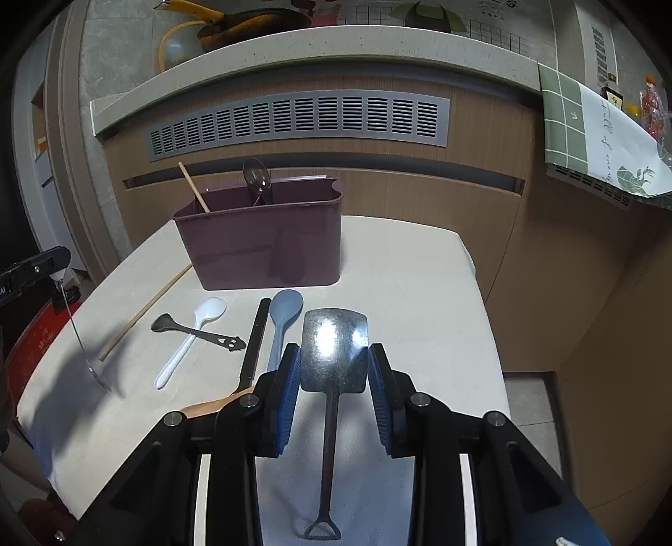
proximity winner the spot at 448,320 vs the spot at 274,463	The spot at 274,463
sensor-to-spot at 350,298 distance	283 millimeters
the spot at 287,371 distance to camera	95 millimeters
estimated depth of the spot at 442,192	375 millimeters
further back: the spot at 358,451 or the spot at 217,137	The spot at 217,137
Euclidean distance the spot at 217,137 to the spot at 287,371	455 millimeters
